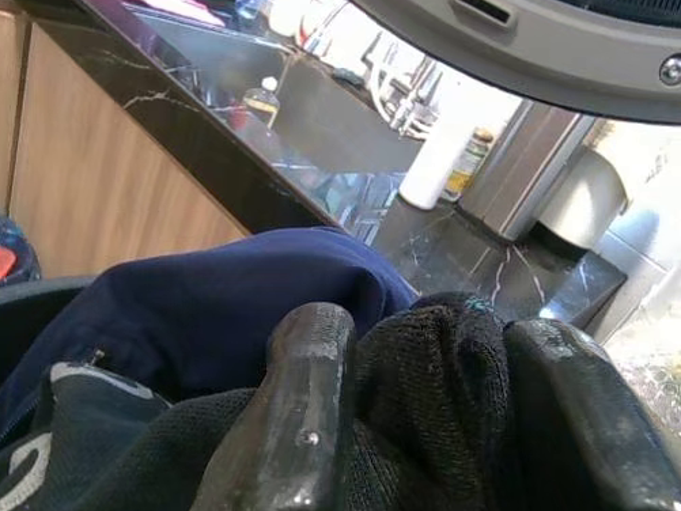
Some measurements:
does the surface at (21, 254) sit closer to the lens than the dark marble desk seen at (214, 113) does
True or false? false
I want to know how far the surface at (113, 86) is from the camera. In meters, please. 0.86 meters
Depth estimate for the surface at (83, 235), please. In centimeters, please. 91 centimeters
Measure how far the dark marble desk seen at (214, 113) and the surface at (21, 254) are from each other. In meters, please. 0.48 meters
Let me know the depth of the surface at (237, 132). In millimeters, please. 748 millimeters
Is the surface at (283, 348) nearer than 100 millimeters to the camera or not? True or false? true
